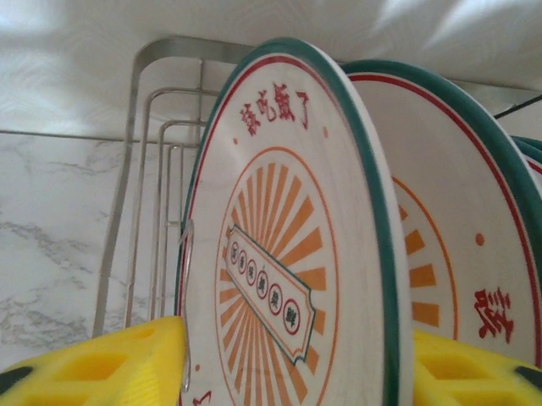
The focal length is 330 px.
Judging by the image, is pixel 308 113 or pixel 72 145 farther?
pixel 72 145

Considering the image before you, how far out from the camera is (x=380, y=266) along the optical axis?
65mm

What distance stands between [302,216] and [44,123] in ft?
0.785

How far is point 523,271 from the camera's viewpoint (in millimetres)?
80

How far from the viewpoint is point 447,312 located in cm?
10.6

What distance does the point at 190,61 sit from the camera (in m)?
0.195

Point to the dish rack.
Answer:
(145, 169)

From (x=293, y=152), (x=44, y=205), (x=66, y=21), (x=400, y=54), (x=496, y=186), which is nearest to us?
(x=496, y=186)

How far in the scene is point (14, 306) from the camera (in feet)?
0.711

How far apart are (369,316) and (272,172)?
7.0 centimetres

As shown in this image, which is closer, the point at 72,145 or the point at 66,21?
the point at 66,21

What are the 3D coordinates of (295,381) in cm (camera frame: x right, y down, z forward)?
(0.8, 5.5, 10.3)

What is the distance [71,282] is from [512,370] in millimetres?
249

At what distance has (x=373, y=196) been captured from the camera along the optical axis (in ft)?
0.224

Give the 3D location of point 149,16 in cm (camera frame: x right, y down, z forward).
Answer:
(-6.2, -9.7, 16.8)

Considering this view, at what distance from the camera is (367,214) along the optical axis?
0.070m

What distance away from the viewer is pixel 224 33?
0.182 m
